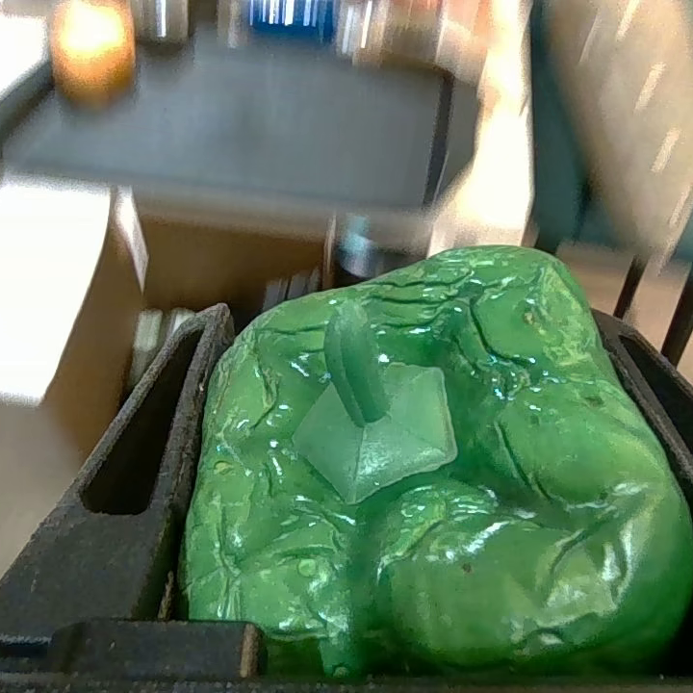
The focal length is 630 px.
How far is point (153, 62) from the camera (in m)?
0.66
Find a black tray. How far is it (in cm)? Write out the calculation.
Location: (259, 121)
Opposite edges: (1, 96), (474, 134)
Size in the image = sqrt((474 - 1)**2 + (134 - 96)**2) = 475 px
Real size ~ 42.1 cm
Depth = focal length * real size / size in the image = 630 * 42.1 / 475 = 55.8 cm
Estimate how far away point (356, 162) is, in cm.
53.4
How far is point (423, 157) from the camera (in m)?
0.55
